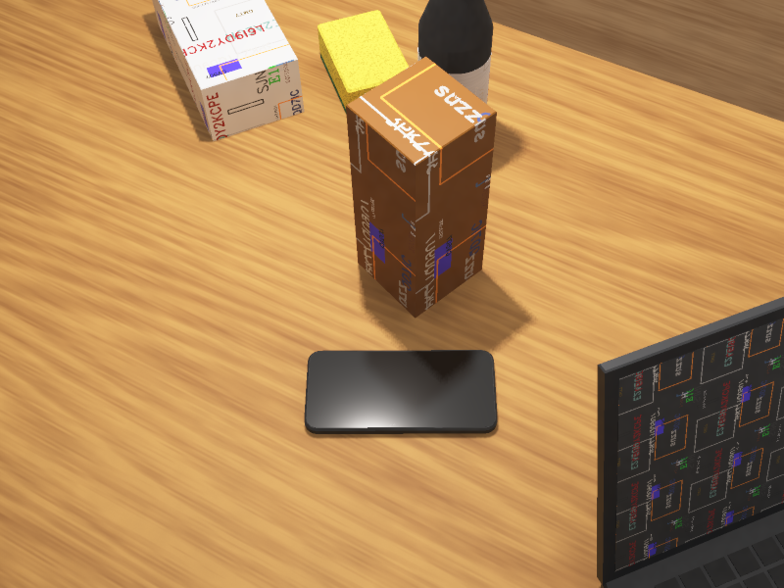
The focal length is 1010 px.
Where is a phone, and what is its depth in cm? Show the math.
Location: (401, 392)
Edges: (306, 392), (495, 392)
Apparent size = 495 - 306 = 189 px
Physical size ≈ 14.4 cm
Depth = focal length × physical size / apparent size = 1010 × 14.4 / 189 = 77.0 cm
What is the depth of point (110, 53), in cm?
99.8
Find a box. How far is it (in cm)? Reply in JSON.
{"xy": [420, 182], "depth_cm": 68.2}
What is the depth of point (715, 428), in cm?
62.0
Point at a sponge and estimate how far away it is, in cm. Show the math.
Location: (359, 54)
Edges: (327, 71), (393, 37)
Apparent size = √((393 - 327)² + (71 - 37)²) = 74 px
Physical size ≈ 7.0 cm
Depth = focal length × physical size / apparent size = 1010 × 7.0 / 74 = 95.5 cm
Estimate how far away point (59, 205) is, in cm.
88.9
